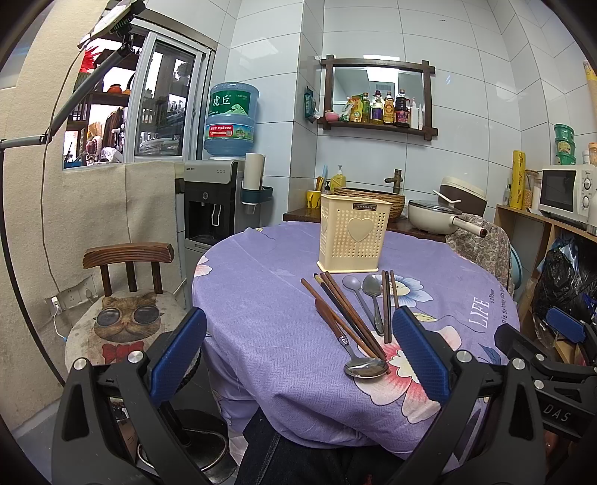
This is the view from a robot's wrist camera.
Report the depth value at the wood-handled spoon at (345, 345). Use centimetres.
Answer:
About 25.7 cm.
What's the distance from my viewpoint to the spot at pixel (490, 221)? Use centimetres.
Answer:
About 113.4 cm.
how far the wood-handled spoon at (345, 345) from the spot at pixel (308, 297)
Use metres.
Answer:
About 0.127 m.
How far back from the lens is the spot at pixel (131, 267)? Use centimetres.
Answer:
About 48.5 cm.
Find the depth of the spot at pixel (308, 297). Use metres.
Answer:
About 0.372 m.
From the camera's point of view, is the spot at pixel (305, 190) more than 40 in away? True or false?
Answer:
True.
